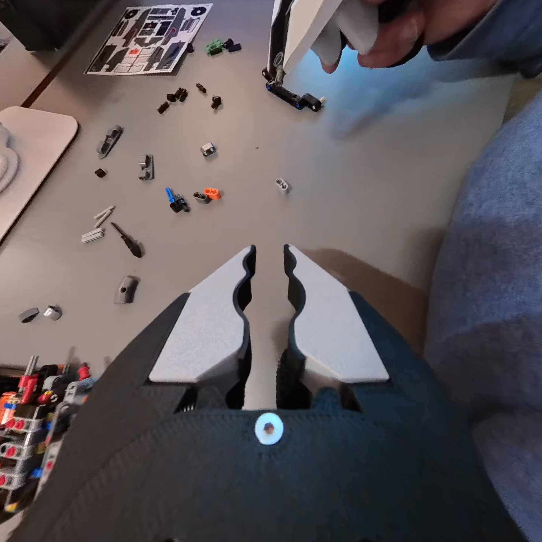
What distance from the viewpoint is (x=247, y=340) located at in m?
0.075

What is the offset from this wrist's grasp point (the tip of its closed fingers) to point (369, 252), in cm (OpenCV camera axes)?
(8.3, 0.0, 3.8)

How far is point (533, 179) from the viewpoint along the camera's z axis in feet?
0.387

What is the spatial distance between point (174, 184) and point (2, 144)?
27.2 centimetres

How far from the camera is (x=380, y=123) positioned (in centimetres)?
22.5

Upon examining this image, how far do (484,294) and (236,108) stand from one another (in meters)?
0.291

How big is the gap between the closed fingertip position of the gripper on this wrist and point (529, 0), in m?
0.251

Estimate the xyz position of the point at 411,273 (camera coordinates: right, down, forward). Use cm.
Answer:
(11.1, 0.2, 18.0)

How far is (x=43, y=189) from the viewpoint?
27.9 cm

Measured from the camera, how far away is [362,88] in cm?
24.2

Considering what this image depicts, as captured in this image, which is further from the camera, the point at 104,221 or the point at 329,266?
the point at 104,221

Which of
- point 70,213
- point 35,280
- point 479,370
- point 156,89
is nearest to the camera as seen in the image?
point 479,370

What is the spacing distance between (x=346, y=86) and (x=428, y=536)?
0.326m

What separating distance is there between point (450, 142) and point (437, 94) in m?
0.060

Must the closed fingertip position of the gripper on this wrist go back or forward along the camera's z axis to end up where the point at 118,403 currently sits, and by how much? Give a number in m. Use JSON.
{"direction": "back", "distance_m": 0.094}

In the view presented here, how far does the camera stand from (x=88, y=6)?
0.386 meters

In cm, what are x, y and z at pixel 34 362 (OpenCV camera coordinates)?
(-19.3, 7.5, 18.6)

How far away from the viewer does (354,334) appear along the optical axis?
76 mm

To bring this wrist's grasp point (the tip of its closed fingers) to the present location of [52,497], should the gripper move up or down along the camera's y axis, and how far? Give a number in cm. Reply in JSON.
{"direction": "down", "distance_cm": 5.8}

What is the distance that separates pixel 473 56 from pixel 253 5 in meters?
0.297

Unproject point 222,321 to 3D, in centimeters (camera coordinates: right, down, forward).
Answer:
(-1.7, 1.8, 8.0)

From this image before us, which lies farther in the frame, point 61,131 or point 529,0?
point 61,131

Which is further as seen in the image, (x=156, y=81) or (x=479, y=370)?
(x=156, y=81)

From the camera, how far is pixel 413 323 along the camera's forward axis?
0.555ft

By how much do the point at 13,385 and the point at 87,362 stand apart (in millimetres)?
61

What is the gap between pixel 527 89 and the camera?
209mm

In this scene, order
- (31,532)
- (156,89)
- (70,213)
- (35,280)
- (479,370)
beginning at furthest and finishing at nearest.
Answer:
(156,89)
(70,213)
(35,280)
(479,370)
(31,532)
